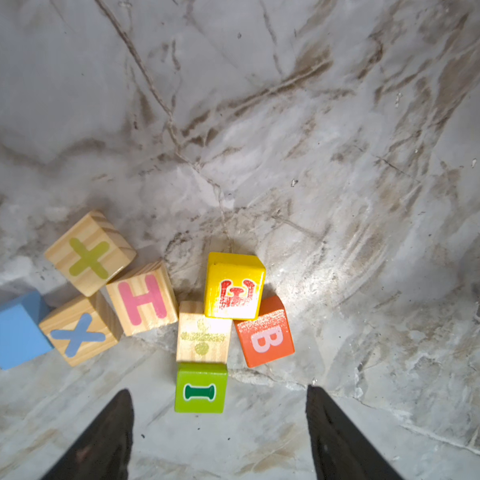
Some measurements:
1. Check this for me: is the wood block seen at (141, 292) narrower than 0.05 m? True or false?
True
2. the spot where the wood block seen at (141, 292) is: what camera-relative move (left/right, up/down, forward/back) gets the plain-wood cube seen at (82, 327) there?
Right 0.03 m / up 0.02 m / back 0.00 m
